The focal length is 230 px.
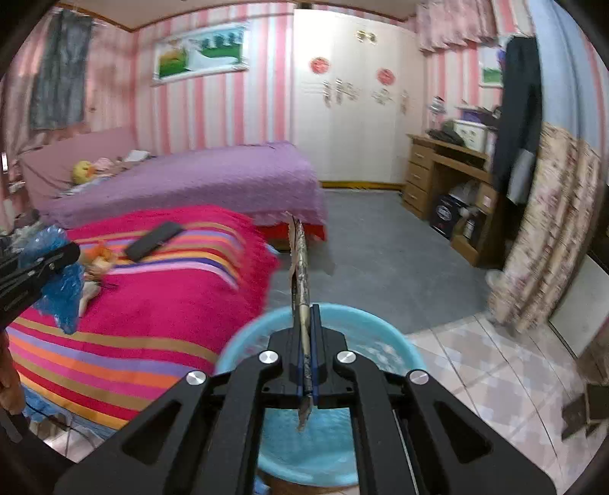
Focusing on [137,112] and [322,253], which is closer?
[322,253]

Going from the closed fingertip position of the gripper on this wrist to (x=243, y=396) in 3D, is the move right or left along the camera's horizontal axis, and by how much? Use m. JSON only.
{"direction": "left", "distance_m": 0.019}

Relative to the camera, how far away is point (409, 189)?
2044mm

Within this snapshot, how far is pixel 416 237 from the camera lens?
64.03 inches

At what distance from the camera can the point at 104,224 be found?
0.523 meters

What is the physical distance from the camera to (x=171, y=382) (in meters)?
0.211

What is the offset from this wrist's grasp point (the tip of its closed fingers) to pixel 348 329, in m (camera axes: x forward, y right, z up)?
(0.209, 0.064, -0.084)

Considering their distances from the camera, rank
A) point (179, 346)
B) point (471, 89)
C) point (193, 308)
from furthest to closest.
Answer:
point (471, 89)
point (193, 308)
point (179, 346)

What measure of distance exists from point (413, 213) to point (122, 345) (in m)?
2.249

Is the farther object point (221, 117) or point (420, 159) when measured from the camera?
point (221, 117)

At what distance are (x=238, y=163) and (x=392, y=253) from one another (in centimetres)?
115.2

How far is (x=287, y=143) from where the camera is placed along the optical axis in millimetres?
2369

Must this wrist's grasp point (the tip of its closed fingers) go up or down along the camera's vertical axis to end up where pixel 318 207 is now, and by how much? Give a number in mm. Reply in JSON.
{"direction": "up", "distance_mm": 251}

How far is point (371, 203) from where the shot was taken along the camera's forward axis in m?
2.215

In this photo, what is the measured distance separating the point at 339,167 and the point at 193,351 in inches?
98.86

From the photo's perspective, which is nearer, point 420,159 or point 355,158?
point 420,159

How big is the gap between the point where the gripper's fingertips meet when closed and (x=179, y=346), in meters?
0.225

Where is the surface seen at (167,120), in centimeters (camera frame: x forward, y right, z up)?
(237.0, -182.9, 172.1)

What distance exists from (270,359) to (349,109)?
103.55 inches

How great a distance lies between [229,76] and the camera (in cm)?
223.9

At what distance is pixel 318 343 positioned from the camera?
3.47 inches

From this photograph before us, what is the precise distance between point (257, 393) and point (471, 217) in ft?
5.892

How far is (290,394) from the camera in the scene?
65mm

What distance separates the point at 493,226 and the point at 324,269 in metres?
1.134

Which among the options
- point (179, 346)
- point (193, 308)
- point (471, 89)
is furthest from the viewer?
point (471, 89)

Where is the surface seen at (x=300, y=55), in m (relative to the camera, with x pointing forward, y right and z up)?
(1.793, -0.051, 1.991)

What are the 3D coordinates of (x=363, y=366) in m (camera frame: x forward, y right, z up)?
(0.072, 0.020, -0.040)
